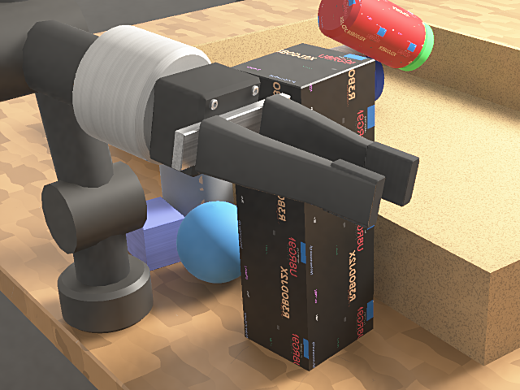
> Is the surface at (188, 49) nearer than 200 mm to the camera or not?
no
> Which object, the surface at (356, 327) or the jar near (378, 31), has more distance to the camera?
jar near (378, 31)
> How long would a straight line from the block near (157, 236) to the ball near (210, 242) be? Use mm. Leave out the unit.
71
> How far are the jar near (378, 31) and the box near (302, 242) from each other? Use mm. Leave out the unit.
455
